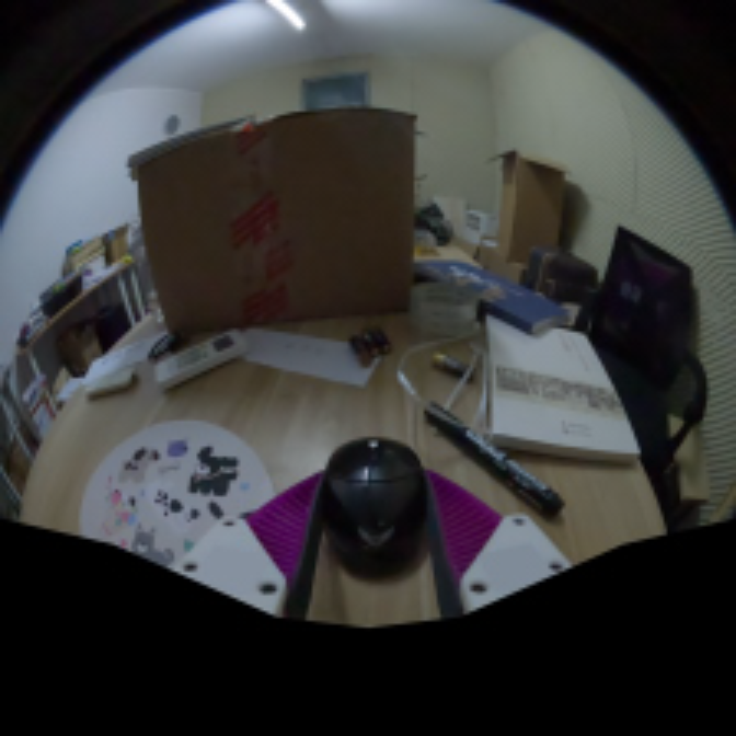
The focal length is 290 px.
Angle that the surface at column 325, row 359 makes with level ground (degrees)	1°
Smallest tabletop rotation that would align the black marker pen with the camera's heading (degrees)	35°
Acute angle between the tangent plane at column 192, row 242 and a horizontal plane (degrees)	89°
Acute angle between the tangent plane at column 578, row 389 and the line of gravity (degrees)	89°
